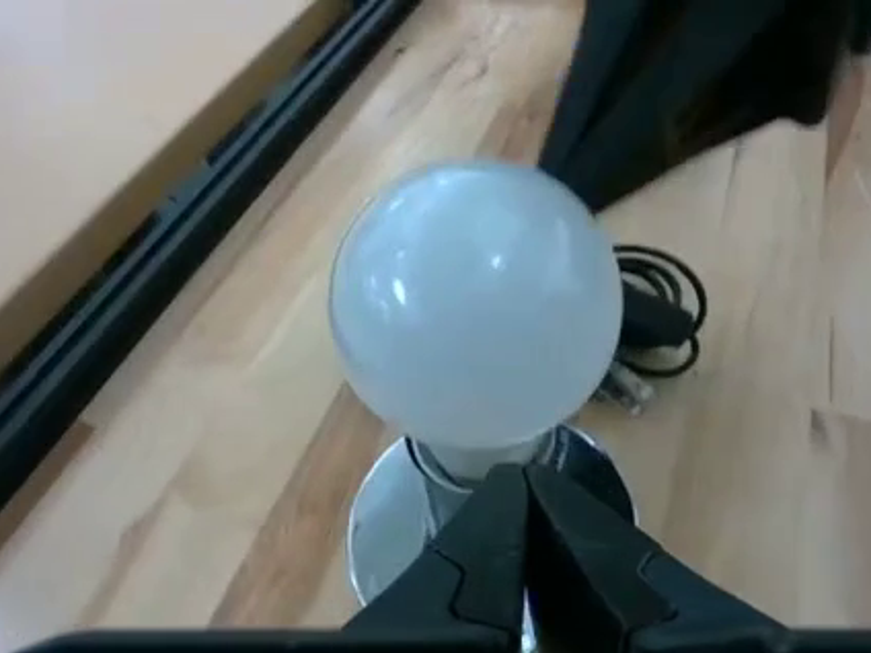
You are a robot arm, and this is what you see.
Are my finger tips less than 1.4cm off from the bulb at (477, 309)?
No
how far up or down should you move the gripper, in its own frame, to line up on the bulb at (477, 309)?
Up: 2.7cm
